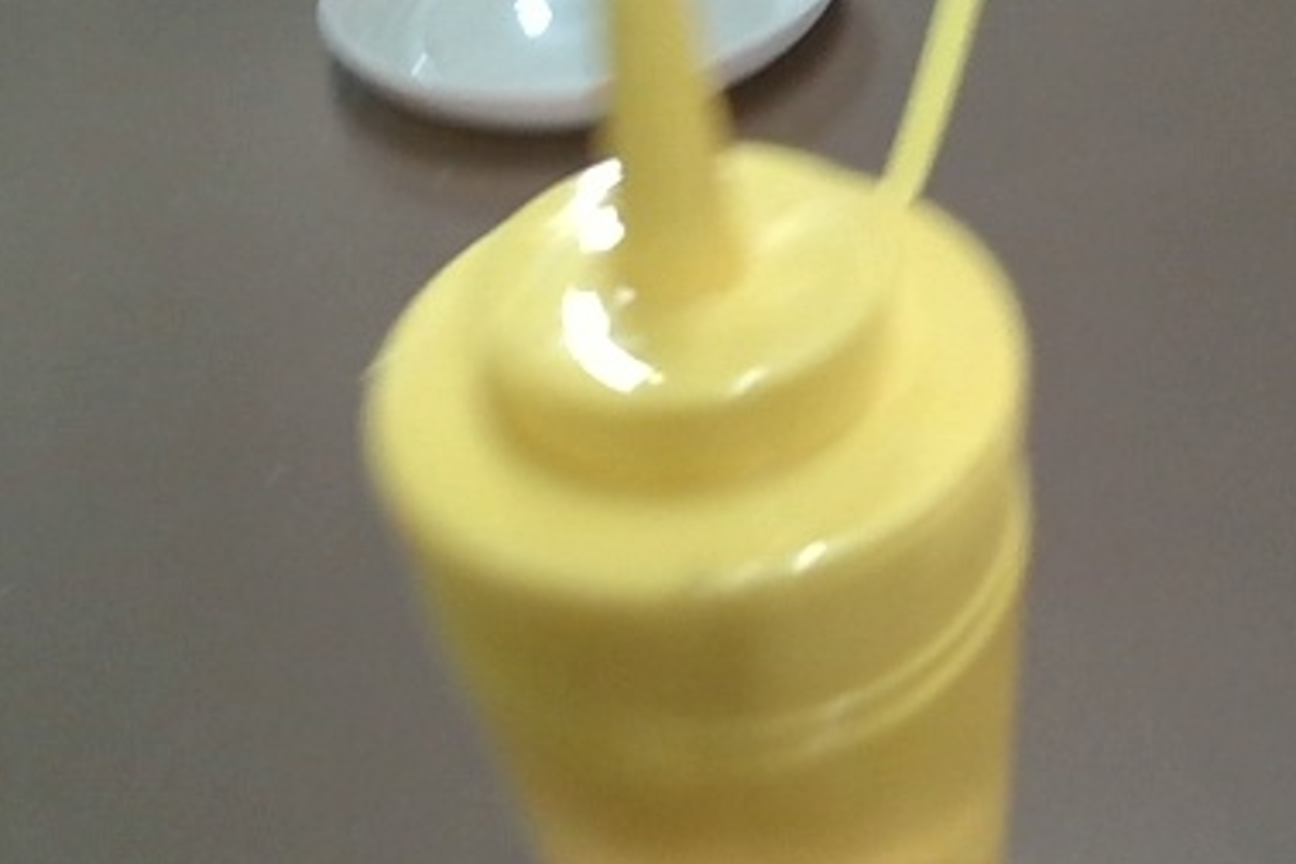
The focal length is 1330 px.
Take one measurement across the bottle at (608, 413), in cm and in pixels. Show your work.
Physical span: about 6.2 cm
Edges: (369, 400), (1026, 438)
Apparent span = sqrt((1026 - 369)^2 + (438 - 400)^2) = 658 px
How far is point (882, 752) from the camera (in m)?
0.129
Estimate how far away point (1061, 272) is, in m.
0.382
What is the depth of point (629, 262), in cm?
11.4
